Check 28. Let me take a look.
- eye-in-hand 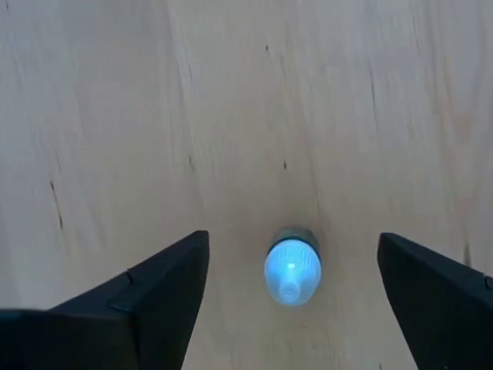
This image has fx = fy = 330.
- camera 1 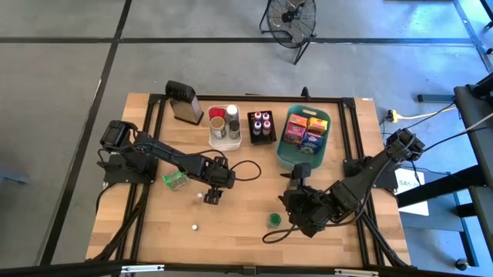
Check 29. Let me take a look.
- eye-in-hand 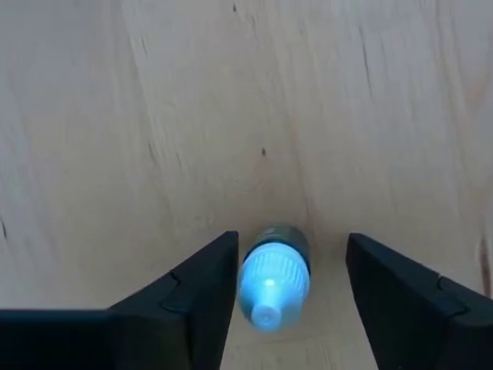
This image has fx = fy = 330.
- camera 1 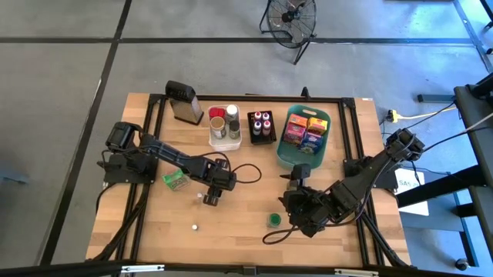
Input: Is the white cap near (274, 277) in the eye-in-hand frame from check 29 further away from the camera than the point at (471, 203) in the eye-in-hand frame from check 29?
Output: no
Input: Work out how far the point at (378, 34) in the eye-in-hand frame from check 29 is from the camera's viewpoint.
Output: The point at (378, 34) in the eye-in-hand frame from check 29 sits about 0.100 m away.
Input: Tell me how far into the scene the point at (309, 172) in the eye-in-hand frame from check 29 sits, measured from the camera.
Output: I'd estimate 0.106 m.
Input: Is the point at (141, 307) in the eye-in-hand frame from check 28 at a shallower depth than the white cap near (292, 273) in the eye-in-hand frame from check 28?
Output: yes
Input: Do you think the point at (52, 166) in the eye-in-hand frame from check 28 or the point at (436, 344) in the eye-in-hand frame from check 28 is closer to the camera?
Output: The nearer one is the point at (436, 344) in the eye-in-hand frame from check 28.
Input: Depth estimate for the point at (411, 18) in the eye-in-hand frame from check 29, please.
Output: Depth: 0.098 m.
